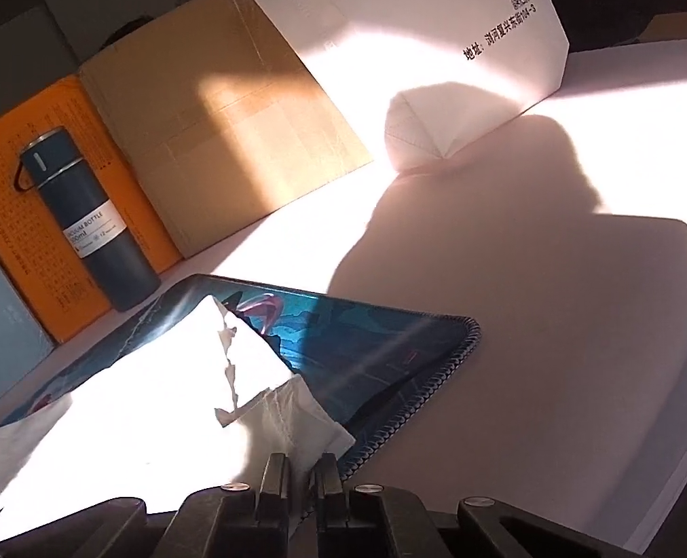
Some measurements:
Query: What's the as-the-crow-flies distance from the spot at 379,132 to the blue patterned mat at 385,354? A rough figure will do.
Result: approximately 0.31 meters
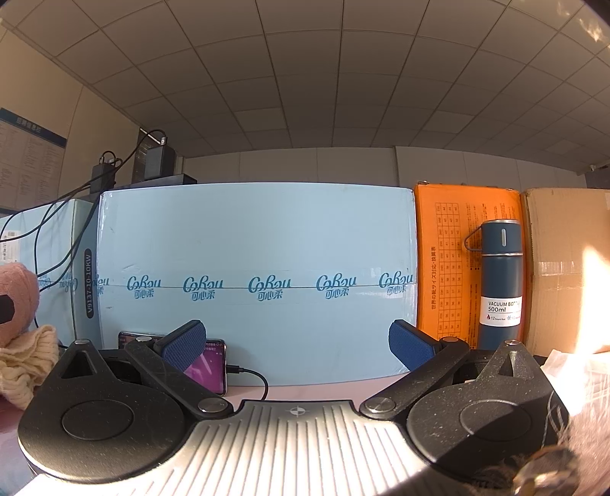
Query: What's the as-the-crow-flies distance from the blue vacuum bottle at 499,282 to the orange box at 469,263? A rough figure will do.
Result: approximately 0.07 meters
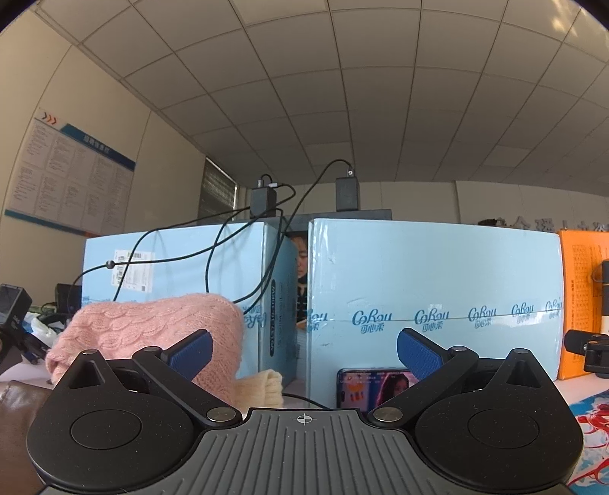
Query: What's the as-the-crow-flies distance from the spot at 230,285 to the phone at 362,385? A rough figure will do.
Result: approximately 0.23 meters
